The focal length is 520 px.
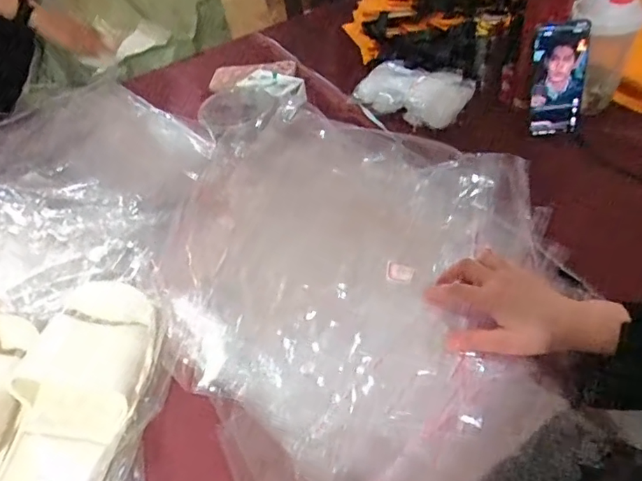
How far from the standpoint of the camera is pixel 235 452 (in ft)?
1.637

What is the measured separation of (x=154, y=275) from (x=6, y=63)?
91.2 centimetres

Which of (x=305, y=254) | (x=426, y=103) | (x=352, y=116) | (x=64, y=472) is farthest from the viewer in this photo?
(x=352, y=116)

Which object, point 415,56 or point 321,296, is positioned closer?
point 321,296

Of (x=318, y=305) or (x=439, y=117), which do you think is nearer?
(x=318, y=305)

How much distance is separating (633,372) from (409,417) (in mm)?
211

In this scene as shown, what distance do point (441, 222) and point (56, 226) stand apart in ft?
1.558

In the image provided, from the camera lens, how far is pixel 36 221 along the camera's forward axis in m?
0.651

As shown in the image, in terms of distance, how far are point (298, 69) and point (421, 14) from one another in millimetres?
256

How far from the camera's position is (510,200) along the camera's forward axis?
25.51 inches

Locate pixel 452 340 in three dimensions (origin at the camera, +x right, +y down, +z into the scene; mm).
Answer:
(136, 103, 534)

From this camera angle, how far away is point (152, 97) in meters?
1.134

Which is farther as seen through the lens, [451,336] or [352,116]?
[352,116]

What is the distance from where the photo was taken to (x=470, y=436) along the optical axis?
46.7cm

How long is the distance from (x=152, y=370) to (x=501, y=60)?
0.735 m

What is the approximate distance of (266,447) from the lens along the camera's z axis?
494 millimetres

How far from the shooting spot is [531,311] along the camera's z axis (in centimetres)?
51.1

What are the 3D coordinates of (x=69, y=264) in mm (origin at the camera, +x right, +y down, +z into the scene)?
(-295, 28, 626)

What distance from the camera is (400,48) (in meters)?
0.981

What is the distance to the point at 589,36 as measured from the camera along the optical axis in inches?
27.92

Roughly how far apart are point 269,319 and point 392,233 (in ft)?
0.618

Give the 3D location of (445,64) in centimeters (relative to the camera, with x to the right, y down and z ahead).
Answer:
(23.4, -33.0, 96.4)

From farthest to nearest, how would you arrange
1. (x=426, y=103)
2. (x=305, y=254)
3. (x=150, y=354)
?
(x=426, y=103), (x=305, y=254), (x=150, y=354)
